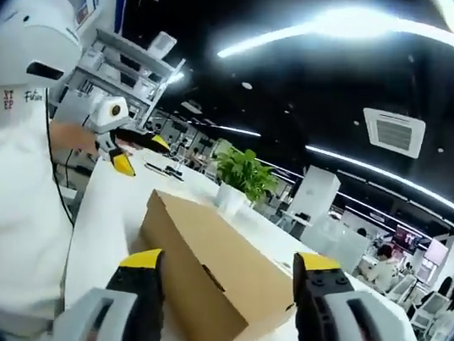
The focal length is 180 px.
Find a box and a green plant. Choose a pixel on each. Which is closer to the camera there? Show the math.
Box: at (229, 295), depth ≈ 13.8 cm
Green plant: at (240, 171), depth ≈ 84.0 cm
Compare the depths: 13.8 < 84.0
Answer: box
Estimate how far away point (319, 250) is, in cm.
98.8
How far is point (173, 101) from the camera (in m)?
5.534
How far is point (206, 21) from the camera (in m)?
1.882
